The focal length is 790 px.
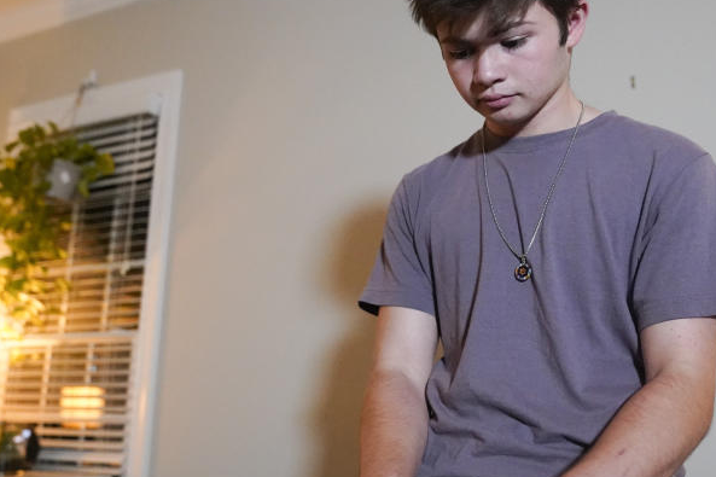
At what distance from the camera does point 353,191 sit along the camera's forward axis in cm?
276

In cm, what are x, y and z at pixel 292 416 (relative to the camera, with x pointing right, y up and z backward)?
(-22, -61, -273)

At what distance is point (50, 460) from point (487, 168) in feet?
8.82

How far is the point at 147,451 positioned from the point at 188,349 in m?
0.41

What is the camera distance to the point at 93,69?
3736 millimetres

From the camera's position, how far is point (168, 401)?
10.1ft

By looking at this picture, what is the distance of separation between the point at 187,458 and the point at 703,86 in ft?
7.18

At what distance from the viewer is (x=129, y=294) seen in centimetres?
329

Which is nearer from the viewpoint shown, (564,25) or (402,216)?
(564,25)

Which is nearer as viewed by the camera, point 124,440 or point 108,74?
point 124,440

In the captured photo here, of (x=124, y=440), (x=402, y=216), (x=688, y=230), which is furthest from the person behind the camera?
(x=124, y=440)

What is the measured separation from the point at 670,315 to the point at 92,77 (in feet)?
10.6

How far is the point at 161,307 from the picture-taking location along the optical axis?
10.4 ft

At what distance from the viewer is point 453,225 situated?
4.31 feet

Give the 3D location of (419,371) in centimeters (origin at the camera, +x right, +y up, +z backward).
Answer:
(11, -23, -134)

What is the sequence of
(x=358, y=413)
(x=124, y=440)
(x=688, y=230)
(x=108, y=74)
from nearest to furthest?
(x=688, y=230)
(x=358, y=413)
(x=124, y=440)
(x=108, y=74)

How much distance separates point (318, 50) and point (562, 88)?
6.13 ft

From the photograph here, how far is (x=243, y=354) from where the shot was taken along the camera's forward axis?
291 cm

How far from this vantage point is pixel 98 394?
324cm

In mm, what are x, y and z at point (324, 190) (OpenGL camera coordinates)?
(-118, 172, -2845)

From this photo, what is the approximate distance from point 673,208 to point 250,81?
7.76 ft

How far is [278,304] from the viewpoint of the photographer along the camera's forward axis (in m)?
2.86
